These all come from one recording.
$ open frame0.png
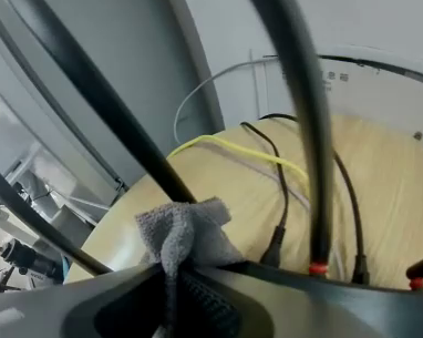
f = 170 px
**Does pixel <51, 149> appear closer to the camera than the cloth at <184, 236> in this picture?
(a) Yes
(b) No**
b

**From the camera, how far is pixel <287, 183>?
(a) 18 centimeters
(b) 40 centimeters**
a

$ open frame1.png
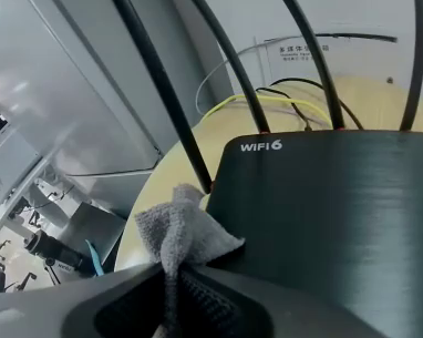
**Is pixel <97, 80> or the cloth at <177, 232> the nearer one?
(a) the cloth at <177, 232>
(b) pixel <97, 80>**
a

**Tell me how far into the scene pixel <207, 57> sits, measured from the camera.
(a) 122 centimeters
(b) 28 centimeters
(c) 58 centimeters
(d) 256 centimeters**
c

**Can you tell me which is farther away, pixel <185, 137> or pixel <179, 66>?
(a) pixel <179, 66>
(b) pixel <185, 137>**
a

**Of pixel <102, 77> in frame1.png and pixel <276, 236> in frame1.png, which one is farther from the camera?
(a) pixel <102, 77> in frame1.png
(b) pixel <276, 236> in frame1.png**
a

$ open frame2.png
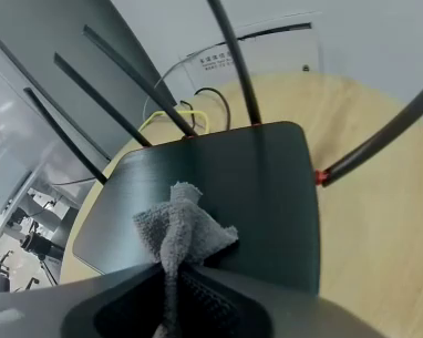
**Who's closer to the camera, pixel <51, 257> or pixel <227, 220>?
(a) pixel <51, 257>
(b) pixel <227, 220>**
b

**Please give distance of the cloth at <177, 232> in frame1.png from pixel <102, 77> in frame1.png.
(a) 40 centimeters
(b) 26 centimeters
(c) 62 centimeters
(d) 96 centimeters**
b

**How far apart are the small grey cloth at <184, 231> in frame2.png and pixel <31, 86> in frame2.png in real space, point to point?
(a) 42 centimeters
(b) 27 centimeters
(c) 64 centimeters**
a

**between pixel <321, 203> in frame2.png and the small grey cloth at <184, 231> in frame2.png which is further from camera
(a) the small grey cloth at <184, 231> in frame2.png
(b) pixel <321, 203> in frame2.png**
b

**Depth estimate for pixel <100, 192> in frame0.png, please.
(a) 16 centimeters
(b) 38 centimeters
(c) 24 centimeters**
c

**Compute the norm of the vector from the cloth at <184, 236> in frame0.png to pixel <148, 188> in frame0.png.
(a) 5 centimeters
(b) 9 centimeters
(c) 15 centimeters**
c

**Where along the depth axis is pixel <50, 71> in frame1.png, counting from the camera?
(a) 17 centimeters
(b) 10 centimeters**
a

